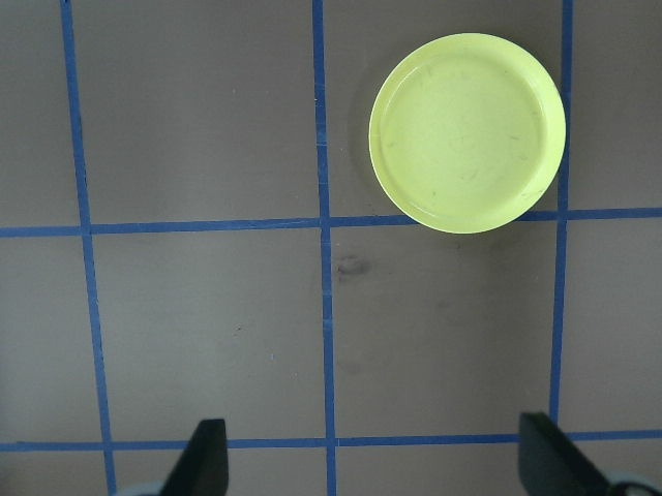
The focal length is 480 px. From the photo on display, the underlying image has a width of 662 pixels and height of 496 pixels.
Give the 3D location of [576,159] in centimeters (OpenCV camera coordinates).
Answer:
(23.8, -8.7, 47.1)

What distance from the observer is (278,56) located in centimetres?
46.1

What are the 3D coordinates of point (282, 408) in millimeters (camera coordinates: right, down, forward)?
(-56, 174, 515)

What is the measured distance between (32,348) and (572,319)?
57.0cm

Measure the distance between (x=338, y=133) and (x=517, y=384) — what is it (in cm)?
32.2

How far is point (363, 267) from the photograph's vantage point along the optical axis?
49.0cm

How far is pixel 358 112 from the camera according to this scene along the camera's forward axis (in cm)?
46.8

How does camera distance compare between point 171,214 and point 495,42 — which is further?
point 171,214

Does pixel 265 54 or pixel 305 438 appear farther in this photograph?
pixel 305 438

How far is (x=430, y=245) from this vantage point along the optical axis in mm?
486

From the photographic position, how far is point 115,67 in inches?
18.31

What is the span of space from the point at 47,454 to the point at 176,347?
19.6cm

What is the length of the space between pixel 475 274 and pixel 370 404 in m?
0.177

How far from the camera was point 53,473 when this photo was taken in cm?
53.1

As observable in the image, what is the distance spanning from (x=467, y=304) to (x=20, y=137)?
1.582 feet

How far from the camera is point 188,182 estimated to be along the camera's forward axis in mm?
480

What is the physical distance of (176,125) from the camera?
18.60 inches

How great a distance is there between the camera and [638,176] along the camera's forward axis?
47.3cm

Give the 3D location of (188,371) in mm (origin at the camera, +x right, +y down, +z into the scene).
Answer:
(-156, 133, 510)

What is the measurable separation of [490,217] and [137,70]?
374 millimetres

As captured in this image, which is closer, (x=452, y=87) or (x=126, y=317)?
(x=452, y=87)
